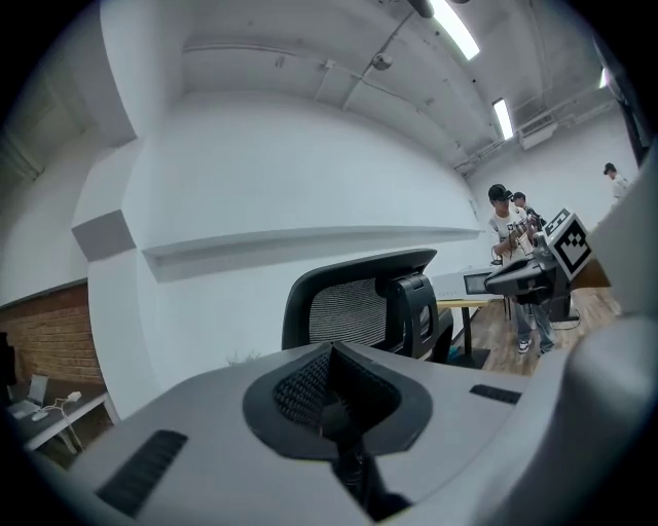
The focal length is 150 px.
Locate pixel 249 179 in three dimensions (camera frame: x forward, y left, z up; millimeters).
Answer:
(802, 483, 505)

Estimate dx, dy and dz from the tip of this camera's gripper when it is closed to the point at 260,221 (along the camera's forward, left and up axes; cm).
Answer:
(67.8, 38.6, 28.2)

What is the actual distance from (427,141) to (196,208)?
3.47 metres

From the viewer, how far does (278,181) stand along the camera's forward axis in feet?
2.90

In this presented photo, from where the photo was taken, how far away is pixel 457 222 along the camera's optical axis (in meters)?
2.05

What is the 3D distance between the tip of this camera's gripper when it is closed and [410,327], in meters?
0.12

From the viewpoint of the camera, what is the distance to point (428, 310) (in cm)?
19.3

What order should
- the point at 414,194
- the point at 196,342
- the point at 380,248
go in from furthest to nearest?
1. the point at 414,194
2. the point at 380,248
3. the point at 196,342

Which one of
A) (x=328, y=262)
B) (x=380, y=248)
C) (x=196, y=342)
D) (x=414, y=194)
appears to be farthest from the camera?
(x=414, y=194)

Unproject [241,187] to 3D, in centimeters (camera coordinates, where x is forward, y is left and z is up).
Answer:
(77.2, 51.3, 43.8)

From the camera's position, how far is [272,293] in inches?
34.89

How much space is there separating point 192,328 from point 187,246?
443 mm

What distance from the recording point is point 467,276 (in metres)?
1.05

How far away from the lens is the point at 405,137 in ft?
6.49

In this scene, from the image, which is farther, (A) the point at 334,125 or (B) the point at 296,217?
(A) the point at 334,125

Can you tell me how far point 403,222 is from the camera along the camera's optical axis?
1349mm

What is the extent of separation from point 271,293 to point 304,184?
73.3 centimetres

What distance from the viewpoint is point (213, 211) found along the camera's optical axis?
2.243 ft

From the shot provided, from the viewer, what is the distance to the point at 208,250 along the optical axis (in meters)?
0.77

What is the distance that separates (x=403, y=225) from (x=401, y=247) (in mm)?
227

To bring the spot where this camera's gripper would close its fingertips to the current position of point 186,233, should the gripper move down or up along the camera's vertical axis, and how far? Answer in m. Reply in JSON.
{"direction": "up", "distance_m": 0.201}

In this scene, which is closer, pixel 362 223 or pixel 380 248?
pixel 362 223

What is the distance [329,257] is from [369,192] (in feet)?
2.19

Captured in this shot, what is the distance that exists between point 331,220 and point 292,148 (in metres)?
0.65

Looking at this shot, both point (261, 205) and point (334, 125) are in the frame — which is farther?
point (334, 125)

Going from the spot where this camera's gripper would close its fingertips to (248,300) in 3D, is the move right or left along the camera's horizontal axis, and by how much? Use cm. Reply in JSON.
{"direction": "left", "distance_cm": 47.6}

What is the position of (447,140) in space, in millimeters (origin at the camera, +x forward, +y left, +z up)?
(2048, -2228, 2339)
